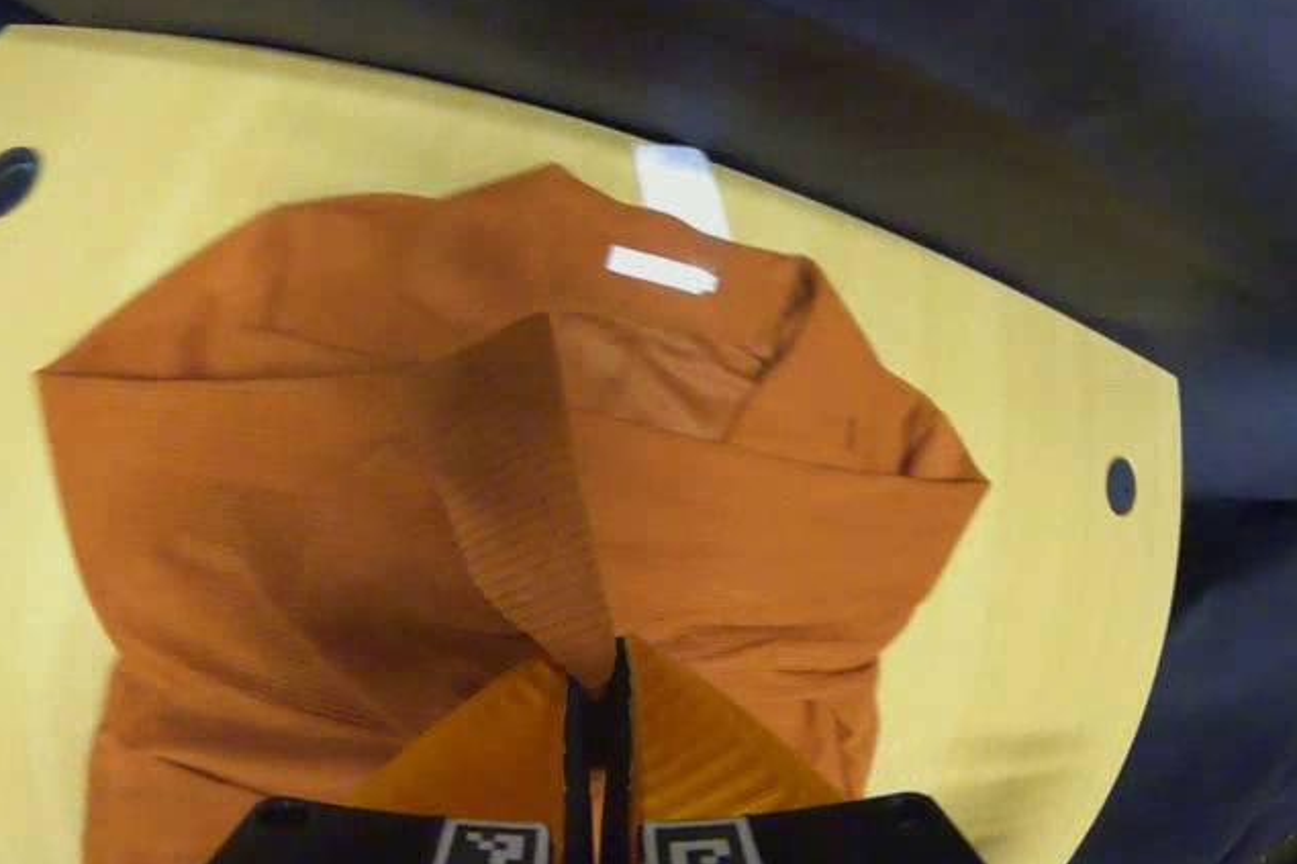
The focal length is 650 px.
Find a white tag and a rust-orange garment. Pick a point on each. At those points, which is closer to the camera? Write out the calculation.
White tag: at (628, 262), depth: about 32.9 cm
Rust-orange garment: at (493, 446), depth: about 14.5 cm
Comparison: 14.5 < 32.9
Answer: rust-orange garment
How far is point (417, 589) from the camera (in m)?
0.258
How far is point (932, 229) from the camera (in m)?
0.376
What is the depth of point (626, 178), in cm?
35.8
